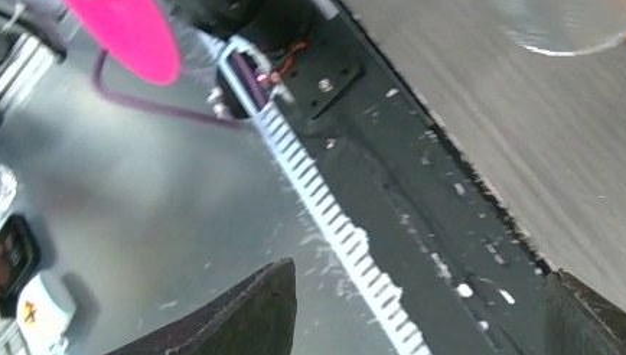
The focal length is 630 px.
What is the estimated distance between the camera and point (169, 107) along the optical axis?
69.2 cm

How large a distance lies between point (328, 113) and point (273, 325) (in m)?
0.44

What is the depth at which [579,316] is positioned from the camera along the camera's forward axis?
104mm

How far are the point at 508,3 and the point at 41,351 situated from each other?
707 millimetres

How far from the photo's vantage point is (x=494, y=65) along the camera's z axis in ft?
1.55

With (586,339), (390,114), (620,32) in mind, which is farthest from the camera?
(390,114)

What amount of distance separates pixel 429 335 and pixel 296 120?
0.23m

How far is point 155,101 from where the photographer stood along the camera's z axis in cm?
70.7

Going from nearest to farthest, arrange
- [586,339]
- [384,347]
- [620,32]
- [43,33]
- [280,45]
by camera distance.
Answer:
[586,339], [620,32], [384,347], [280,45], [43,33]

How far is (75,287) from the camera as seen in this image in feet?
2.39

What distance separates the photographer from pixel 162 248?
25.82 inches

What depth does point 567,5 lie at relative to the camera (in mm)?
174

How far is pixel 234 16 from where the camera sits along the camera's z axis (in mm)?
516

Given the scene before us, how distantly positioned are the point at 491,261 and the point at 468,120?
113 mm

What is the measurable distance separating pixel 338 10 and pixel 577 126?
0.25 metres

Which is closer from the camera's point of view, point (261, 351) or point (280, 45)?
point (261, 351)

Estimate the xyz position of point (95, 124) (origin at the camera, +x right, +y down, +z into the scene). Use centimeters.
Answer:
(-24.0, -5.8, 76.3)

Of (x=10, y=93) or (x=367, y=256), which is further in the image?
(x=10, y=93)

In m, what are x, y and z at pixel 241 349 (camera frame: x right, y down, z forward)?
(-0.012, 0.030, 0.111)

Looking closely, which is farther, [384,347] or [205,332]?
[384,347]

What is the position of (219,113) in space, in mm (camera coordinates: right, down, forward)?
(-88, -62, 645)

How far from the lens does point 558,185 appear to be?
1.392 feet

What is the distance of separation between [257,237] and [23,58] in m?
0.48
